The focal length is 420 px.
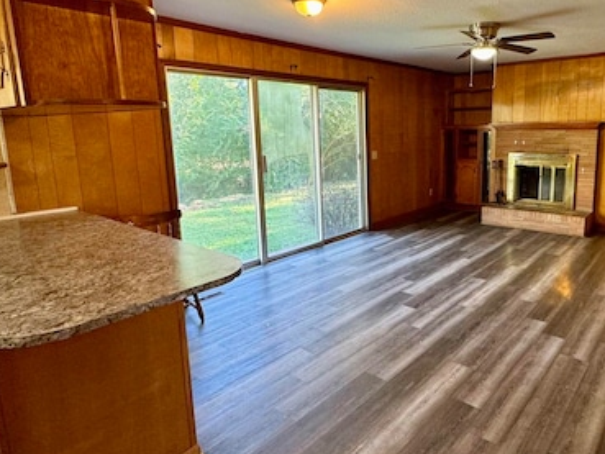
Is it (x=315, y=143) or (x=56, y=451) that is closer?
(x=56, y=451)

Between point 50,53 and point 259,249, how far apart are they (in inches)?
132

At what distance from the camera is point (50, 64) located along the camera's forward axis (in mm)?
1669

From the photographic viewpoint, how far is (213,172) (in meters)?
4.39

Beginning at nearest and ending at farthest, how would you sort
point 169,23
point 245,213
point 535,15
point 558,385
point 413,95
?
1. point 558,385
2. point 535,15
3. point 169,23
4. point 245,213
5. point 413,95

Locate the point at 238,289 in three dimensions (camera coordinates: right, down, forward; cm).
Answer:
(-55, 57, 422)

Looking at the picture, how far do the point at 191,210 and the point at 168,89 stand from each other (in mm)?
1137

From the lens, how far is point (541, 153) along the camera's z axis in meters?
5.40

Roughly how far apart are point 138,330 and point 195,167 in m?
2.64

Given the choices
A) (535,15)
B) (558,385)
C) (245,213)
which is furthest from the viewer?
(245,213)

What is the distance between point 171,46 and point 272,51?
3.62 ft

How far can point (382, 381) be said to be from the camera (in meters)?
2.50

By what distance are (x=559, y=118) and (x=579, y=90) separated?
44 cm

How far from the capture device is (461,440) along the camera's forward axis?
197 cm

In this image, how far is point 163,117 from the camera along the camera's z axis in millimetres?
3786

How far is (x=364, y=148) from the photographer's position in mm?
5787

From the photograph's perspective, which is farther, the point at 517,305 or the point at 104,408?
the point at 517,305

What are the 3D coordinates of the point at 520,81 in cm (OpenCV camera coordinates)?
(319, -214, 550)

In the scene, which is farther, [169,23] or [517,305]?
[169,23]

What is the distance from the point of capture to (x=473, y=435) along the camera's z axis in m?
1.99

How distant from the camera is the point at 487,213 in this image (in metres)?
5.88

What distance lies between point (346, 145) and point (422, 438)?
13.8 ft

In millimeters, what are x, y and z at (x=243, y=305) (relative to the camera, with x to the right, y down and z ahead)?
(-452, 653, 3810)
